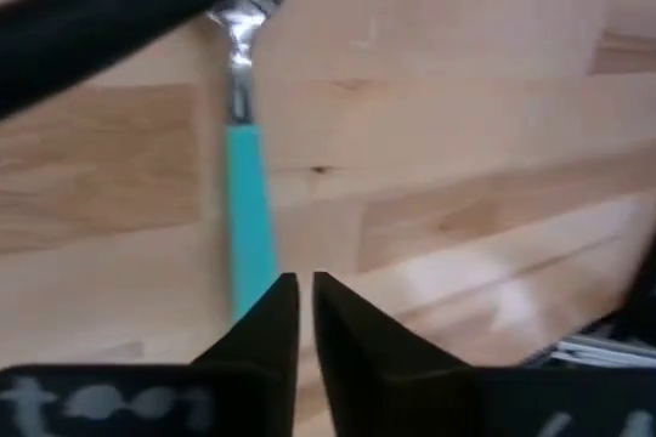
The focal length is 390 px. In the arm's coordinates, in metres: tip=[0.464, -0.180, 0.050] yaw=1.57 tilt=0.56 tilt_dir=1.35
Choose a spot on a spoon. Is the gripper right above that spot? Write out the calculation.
Spoon: at (244, 208)
Spot straight below the gripper: (236, 226)
Error right in the image ≈ 0.003 m
Error up in the image ≈ 0.007 m
Image right, in the arm's axes = (cos(yaw), sin(yaw)) = (cos(1.57), sin(1.57)) = (0.001, 1.000)
Image up, in the arm's axes = (-sin(yaw), cos(yaw)) = (-1.000, 0.001)
Move = error right × image right + error up × image up = 0.003 × (0.001, 1.000) + 0.007 × (-1.000, 0.001) = (-0.007, 0.003) m
Target = tip + move = (0.464, -0.180) + (-0.007, 0.003) = (0.457, -0.177) m
Length of the move = √((-0.007)² + 0.003²) = 0.008 m
Lined up (within 0.02 m)? 0.008 < 0.02, so yes
